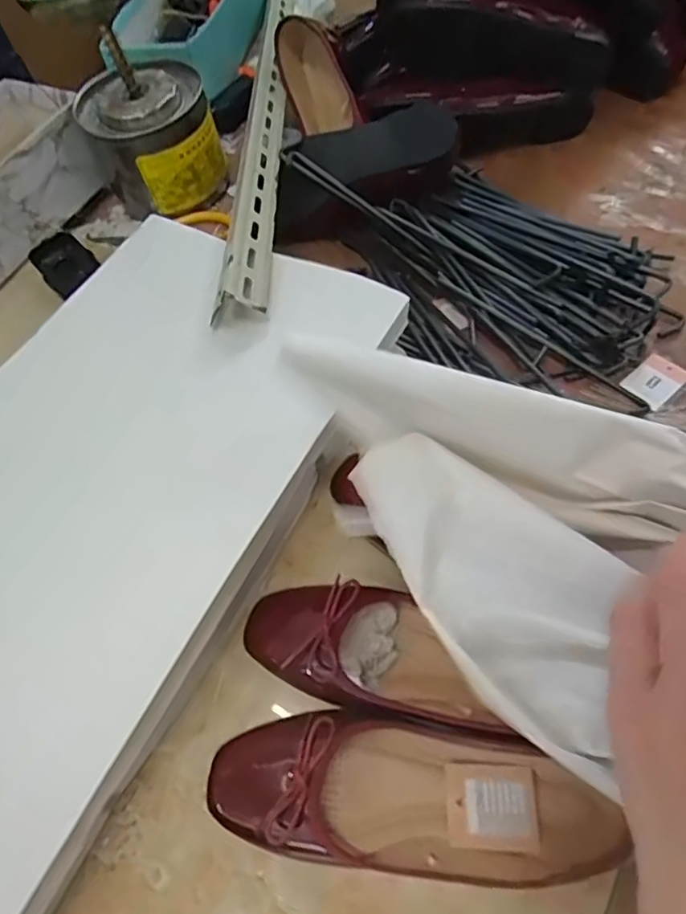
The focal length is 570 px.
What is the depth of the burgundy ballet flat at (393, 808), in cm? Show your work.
Opposite edges: (211, 764), (630, 843)
True size ≈ 25.9 cm
Size in the image = √((630 - 211)² + (843 - 764)²) = 426 px
Depth = focal length × true size / size in the image = 570 × 25.9 / 426 = 34.7 cm
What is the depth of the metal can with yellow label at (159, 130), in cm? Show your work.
Opposite edges: (136, 66), (184, 214)
True size ≈ 17.2 cm
Size in the image = √((184 - 136)² + (214 - 66)²) = 156 px
Depth = focal length × true size / size in the image = 570 × 17.2 / 156 = 62.8 cm
